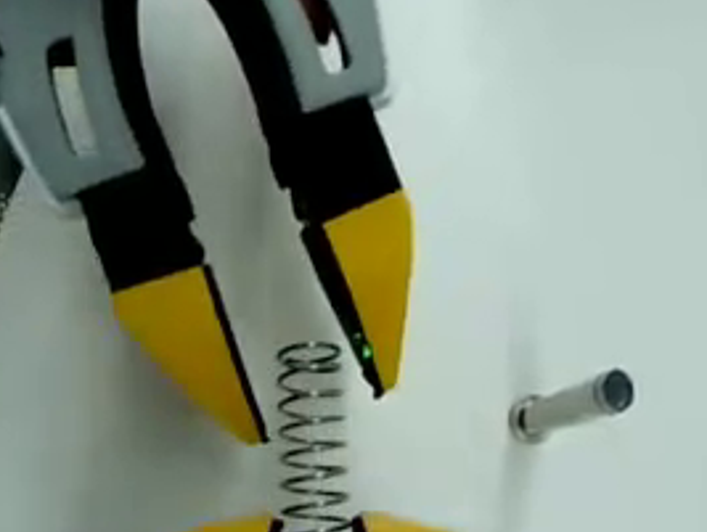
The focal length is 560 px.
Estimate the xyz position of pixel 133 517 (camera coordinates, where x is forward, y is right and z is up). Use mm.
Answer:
(157, -70, -82)

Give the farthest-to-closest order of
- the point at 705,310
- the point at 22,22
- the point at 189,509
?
the point at 705,310 > the point at 189,509 > the point at 22,22

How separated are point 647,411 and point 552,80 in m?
0.155

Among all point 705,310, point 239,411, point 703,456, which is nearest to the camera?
point 239,411

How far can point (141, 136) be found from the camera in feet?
0.363

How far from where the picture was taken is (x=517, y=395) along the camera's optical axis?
0.186 m

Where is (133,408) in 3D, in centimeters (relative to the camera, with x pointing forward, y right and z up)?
(17.1, -7.2, -4.8)

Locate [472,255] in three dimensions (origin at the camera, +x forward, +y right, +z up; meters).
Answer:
(0.204, 0.044, 0.004)

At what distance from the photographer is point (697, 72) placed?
264 mm

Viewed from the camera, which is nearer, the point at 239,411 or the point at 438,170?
the point at 239,411

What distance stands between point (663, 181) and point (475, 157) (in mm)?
95

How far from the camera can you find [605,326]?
19.9 centimetres

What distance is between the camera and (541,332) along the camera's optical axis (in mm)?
196

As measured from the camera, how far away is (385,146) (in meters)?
0.120

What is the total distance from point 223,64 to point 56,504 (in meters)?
0.188

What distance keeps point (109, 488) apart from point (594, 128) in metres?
0.246

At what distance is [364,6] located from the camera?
0.378 feet

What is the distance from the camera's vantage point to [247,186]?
0.206 meters

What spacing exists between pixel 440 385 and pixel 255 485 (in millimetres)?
70

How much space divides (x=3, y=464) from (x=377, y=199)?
155 mm

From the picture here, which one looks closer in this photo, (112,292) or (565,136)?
(112,292)

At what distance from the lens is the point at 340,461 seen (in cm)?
17.3
